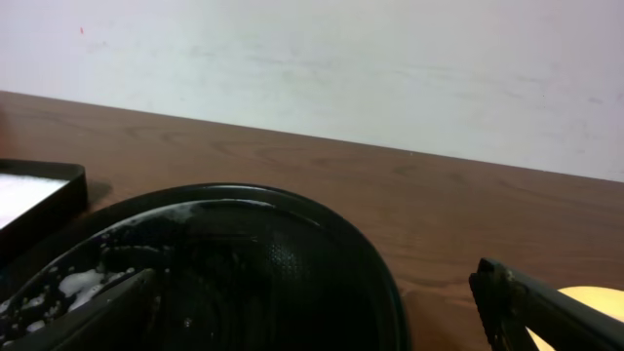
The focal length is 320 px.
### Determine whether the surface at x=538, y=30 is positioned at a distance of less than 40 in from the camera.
yes

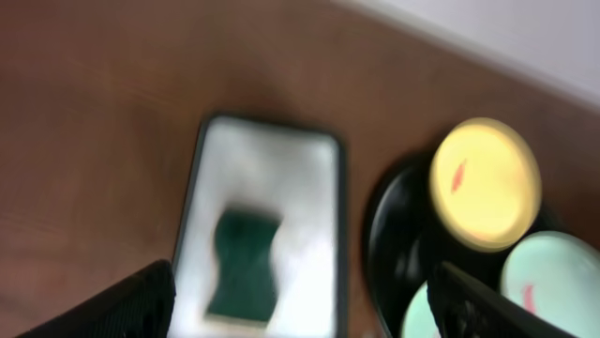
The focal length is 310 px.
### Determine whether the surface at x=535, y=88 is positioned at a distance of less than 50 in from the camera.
yes

